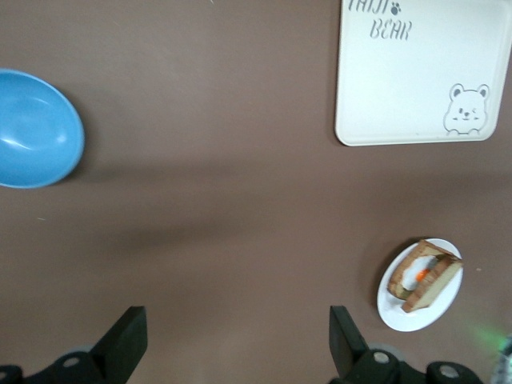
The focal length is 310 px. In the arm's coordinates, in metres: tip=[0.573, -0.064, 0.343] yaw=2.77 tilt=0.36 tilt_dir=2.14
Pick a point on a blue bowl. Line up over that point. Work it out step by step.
Blue bowl: pixel (42, 130)
Going straight down, the gripper lands at: (186, 175)
Error right in the image ≈ -0.177 m
Error up in the image ≈ 0.077 m
Image right, in the arm's axes = (cos(yaw), sin(yaw)) = (cos(2.77), sin(2.77)) = (-0.932, 0.363)
Image up, in the arm's axes = (-sin(yaw), cos(yaw)) = (-0.363, -0.932)
Move = error right * image right + error up * image up = -0.177 * (-0.932, 0.363) + 0.077 * (-0.363, -0.932) = (0.137, -0.136) m
New position = tip + move = (0.573, -0.064) + (0.137, -0.136) = (0.710, -0.200) m
Distance to move = sqrt(0.137^2 + (-0.136)^2) = 0.193 m
Lined up before the move (within 0.02 m)? 0.193 >= 0.02, so no
